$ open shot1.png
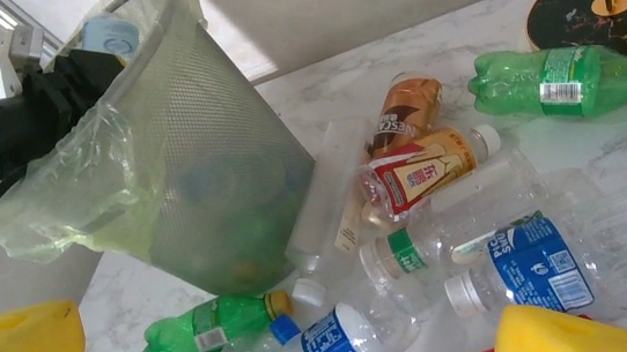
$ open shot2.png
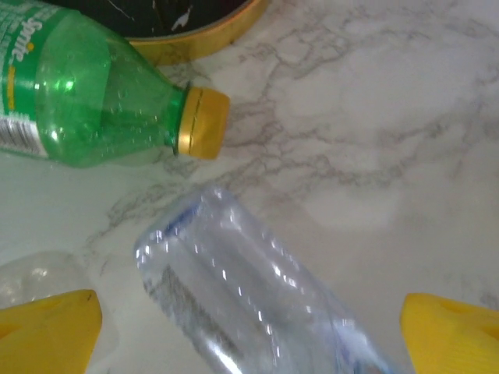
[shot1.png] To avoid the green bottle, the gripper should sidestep left.
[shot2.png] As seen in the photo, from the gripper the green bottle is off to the left.
